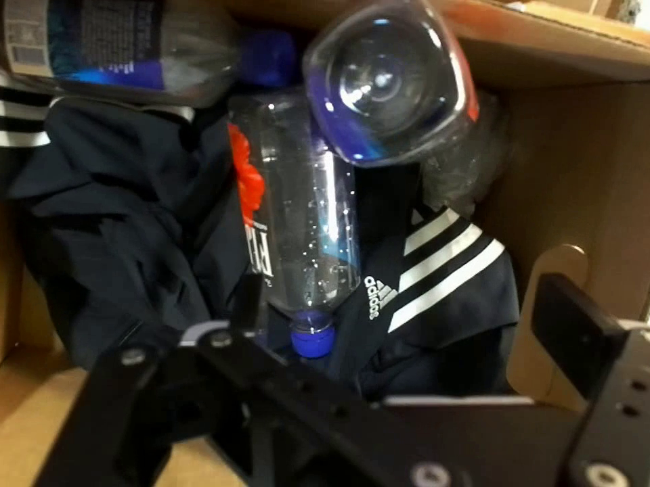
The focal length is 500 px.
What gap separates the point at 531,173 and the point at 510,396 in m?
0.163

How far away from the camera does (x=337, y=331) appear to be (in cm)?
34.0

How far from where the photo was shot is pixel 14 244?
1.330 feet

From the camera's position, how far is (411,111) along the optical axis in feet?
0.663

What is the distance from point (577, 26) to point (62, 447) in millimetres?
242

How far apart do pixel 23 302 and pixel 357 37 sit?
1.299ft

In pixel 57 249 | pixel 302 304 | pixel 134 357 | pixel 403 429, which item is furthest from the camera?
pixel 57 249

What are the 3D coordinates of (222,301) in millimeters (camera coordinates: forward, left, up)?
(352, 73, -41)

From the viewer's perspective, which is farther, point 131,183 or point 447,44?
point 131,183

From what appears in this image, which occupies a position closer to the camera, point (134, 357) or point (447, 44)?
point (134, 357)

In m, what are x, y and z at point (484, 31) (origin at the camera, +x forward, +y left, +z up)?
(0.246, -0.078, 0.104)

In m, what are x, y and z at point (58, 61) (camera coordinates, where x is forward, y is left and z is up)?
(0.278, 0.152, 0.104)

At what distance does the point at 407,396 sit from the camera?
0.370m

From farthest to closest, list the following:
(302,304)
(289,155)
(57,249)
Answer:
(57,249), (302,304), (289,155)

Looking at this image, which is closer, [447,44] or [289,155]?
[447,44]

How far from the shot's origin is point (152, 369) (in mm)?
103

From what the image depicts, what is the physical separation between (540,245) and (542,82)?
115mm

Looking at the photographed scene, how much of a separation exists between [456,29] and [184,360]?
216 mm

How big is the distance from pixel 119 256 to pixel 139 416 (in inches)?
10.72

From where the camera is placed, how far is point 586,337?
132 mm

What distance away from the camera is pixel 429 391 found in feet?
1.206

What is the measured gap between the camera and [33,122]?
32.7 centimetres

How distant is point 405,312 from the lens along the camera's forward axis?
348mm
